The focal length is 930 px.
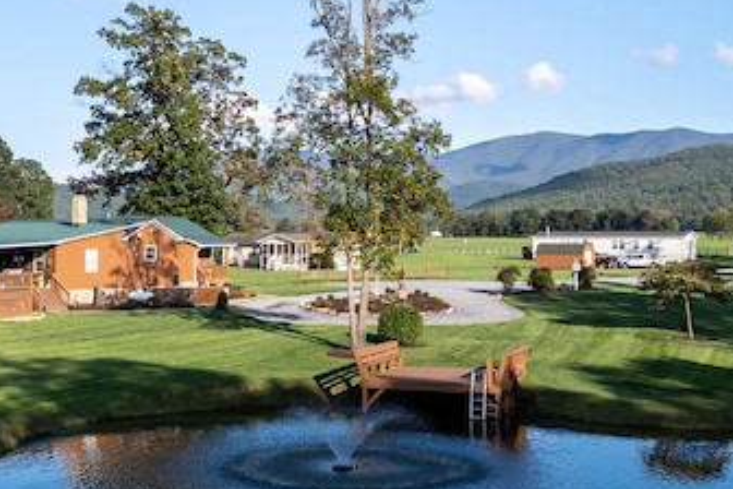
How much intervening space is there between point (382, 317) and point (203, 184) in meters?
35.0

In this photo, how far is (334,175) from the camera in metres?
31.4

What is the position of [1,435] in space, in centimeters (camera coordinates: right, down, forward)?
(-803, 418, 2070)

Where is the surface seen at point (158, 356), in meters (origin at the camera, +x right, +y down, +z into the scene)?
(-6.68, 3.58, 30.08)

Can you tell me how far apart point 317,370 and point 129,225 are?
25.2 meters

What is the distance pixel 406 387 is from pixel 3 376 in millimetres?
11245

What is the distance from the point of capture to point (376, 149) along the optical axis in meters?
31.4

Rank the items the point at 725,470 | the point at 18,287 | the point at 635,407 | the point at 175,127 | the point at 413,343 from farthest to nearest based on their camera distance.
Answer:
the point at 175,127 > the point at 18,287 > the point at 413,343 > the point at 635,407 > the point at 725,470

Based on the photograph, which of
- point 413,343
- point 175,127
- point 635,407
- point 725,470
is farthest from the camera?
point 175,127

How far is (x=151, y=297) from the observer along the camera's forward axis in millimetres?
47984

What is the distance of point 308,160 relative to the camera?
32201 millimetres

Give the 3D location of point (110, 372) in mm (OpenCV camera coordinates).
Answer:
(-7452, 3691, 27297)

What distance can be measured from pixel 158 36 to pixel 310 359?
1663 inches

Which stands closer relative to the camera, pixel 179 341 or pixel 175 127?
pixel 179 341

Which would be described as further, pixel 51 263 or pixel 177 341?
pixel 51 263

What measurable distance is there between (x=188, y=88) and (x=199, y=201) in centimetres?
818

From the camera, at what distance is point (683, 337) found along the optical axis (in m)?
33.6

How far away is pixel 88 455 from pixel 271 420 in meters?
5.15

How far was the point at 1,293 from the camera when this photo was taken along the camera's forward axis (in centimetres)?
3971

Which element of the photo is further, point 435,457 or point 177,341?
point 177,341

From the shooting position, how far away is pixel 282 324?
38.4 meters

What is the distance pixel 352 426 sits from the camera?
2277cm

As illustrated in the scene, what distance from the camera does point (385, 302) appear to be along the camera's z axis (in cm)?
4404
